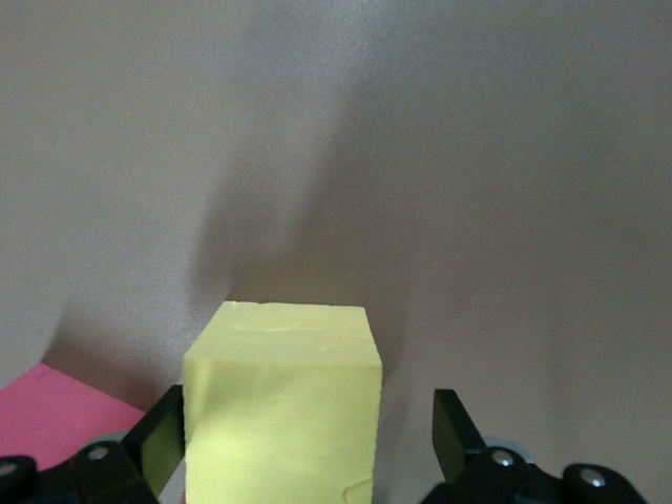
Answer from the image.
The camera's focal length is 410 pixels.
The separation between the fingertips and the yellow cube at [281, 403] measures 4 cm.
